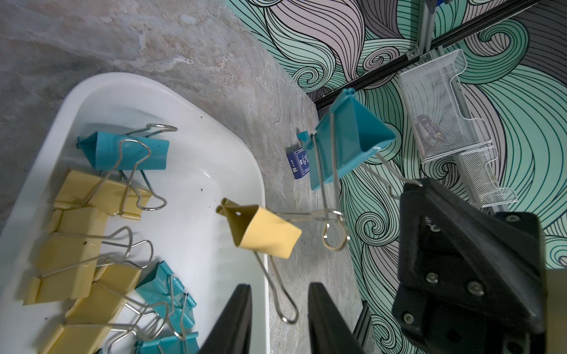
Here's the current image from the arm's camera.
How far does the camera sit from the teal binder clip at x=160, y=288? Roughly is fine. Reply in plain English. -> About 0.15 m.
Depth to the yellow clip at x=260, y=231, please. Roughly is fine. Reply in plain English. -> 0.09 m or so.
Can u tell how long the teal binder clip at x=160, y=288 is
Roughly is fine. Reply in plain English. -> About 0.06 m, I think.
